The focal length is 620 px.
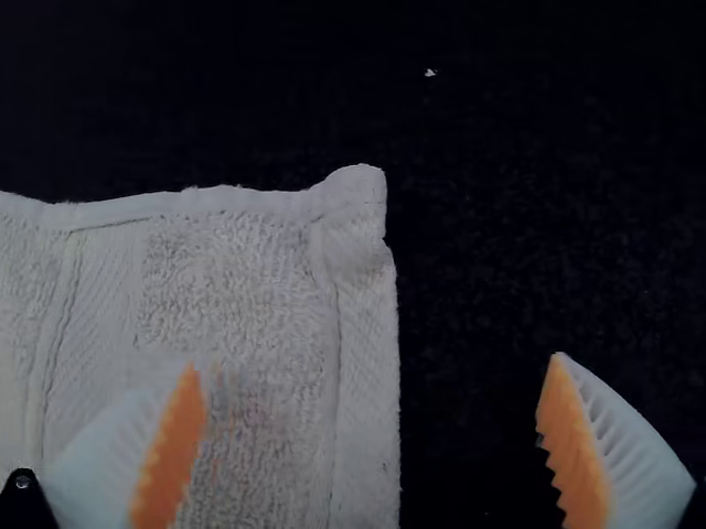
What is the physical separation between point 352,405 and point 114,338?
0.058 meters

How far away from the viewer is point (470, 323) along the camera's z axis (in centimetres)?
12.2

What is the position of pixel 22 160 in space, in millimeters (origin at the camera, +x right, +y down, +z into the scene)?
(-108, -37, 162)

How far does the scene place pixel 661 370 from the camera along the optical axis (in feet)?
0.365

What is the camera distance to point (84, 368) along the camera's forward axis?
5.11 inches

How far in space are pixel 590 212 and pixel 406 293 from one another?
4.5cm

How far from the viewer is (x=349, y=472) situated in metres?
0.114

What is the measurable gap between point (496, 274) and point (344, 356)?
1.41 inches

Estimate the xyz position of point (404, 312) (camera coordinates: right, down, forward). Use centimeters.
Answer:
(0.9, 0.8, 12.6)

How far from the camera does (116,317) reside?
133mm

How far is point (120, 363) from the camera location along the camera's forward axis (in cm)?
12.9

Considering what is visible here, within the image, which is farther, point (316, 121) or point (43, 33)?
point (43, 33)

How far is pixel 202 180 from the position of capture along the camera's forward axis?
14.6cm

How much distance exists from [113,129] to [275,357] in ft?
0.289

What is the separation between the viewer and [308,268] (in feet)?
0.430

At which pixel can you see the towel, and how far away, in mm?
[242, 298], 130 mm
